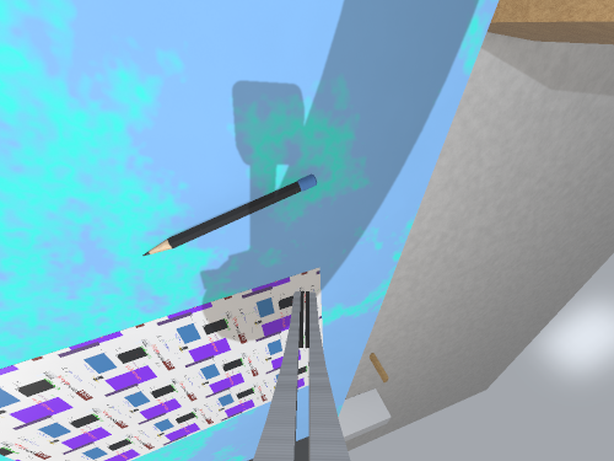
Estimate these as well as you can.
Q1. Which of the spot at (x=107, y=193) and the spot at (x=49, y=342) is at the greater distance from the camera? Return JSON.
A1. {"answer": "spot at (x=49, y=342)"}

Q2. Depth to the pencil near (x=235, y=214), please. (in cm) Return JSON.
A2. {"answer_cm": 17.7}

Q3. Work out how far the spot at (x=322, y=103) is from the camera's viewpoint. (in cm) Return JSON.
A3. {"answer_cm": 16.6}

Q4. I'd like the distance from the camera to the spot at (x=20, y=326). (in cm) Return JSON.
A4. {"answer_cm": 17.5}

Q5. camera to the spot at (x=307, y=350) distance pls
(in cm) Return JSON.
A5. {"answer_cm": 31.8}

